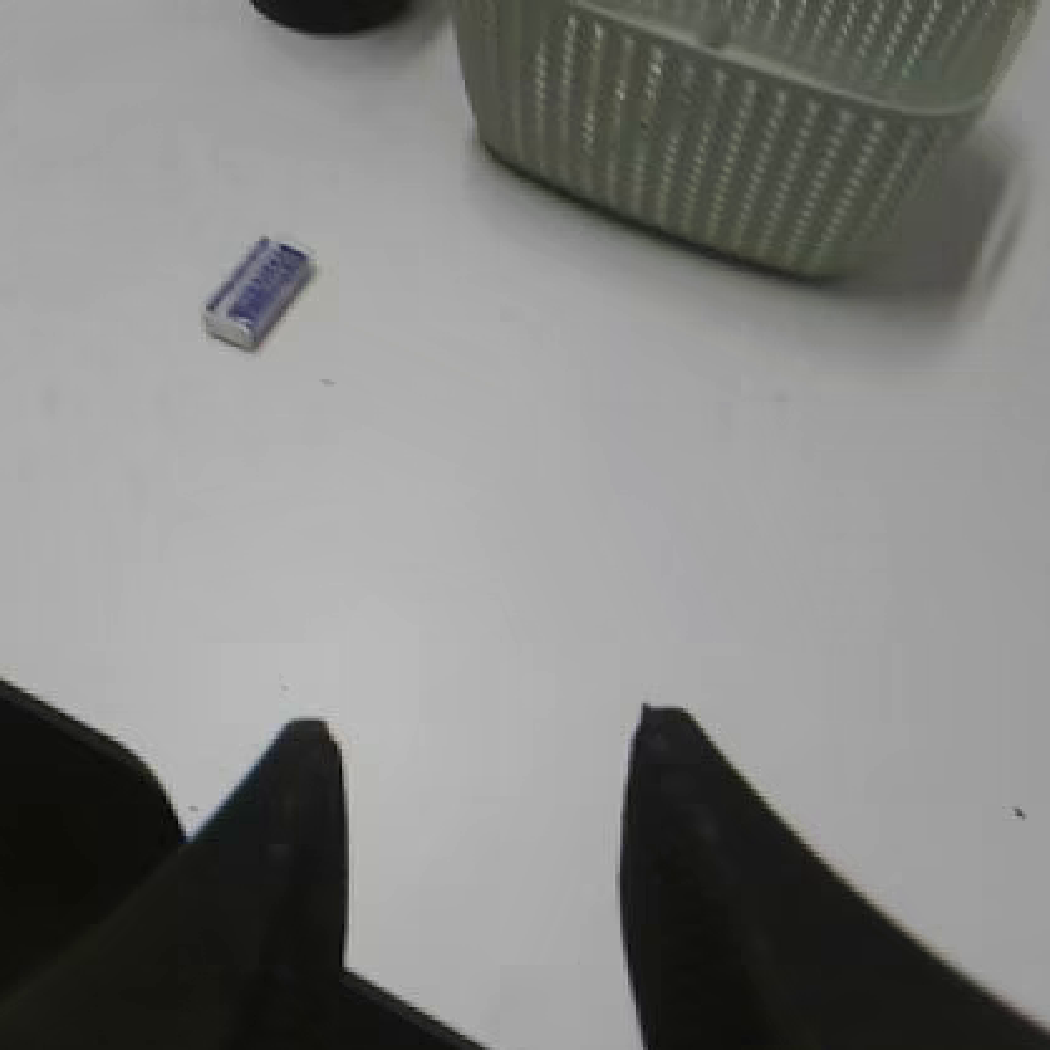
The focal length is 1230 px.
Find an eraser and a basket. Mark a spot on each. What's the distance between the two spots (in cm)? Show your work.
Eraser: pixel (259, 287), depth ≈ 45.2 cm
Basket: pixel (727, 114), depth ≈ 42.0 cm
Difference across the image ≈ 17.3 cm
Depth difference = 45.2 - 42.0 = 3.2 cm
Distance = √(difference across the image² + depth difference²) = √(17.3² + 3.2²) = 17.6 cm
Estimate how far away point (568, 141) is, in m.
0.466
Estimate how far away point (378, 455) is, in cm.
42.5
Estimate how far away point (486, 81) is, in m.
0.466
